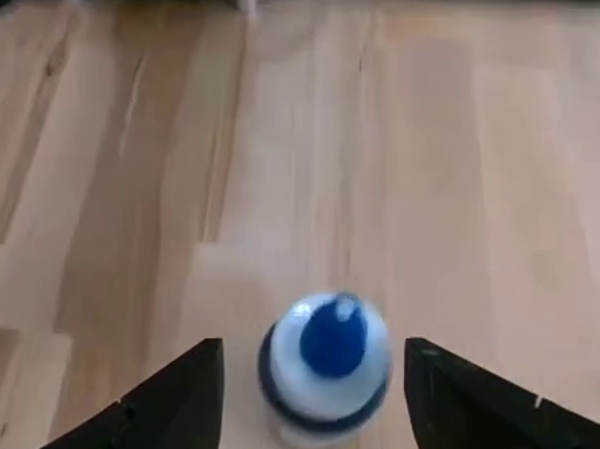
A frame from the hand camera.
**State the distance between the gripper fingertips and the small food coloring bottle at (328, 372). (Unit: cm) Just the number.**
0.6

